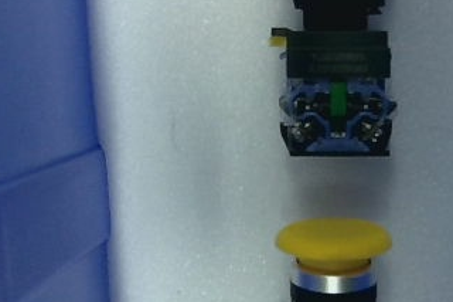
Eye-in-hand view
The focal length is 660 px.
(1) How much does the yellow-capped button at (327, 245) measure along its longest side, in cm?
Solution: 3.6
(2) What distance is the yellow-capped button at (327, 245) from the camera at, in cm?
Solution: 20.9
